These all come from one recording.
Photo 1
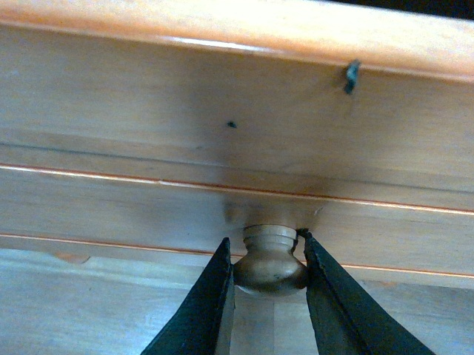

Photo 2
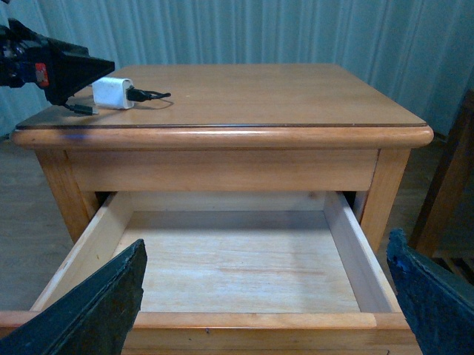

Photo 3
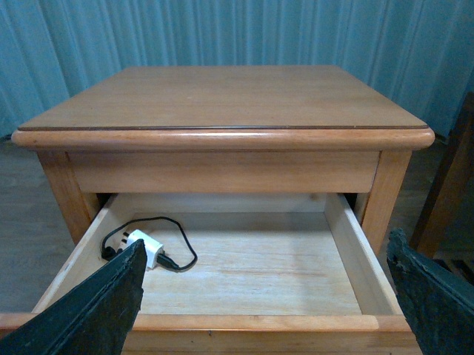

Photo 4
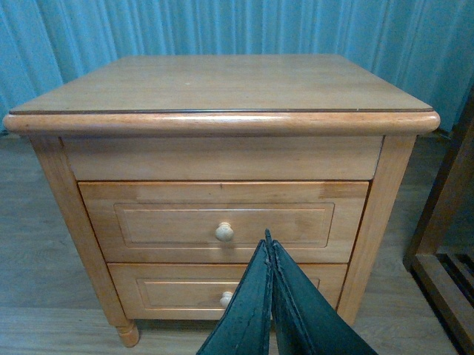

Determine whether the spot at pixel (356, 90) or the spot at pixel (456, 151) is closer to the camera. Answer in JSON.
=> {"answer": "spot at pixel (356, 90)"}
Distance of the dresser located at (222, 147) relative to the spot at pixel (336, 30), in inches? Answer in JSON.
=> {"answer_in": 38.7}
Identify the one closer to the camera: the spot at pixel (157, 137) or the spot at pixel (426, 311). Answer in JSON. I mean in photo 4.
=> {"answer": "spot at pixel (157, 137)"}
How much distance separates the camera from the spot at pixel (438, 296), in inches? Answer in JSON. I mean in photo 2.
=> {"answer_in": 3.0}
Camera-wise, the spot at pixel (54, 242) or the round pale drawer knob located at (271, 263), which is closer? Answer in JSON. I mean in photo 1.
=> {"answer": "round pale drawer knob located at (271, 263)"}
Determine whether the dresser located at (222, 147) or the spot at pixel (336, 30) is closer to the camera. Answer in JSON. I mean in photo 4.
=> {"answer": "dresser located at (222, 147)"}
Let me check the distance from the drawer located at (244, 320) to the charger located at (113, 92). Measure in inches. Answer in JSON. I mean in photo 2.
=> {"answer_in": 12.4}
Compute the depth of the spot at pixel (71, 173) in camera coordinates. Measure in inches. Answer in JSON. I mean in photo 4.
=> {"answer_in": 14.6}
